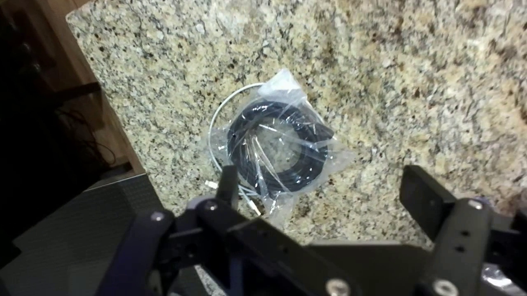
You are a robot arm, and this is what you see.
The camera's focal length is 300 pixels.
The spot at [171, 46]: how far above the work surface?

Its height is 0.0 centimetres.

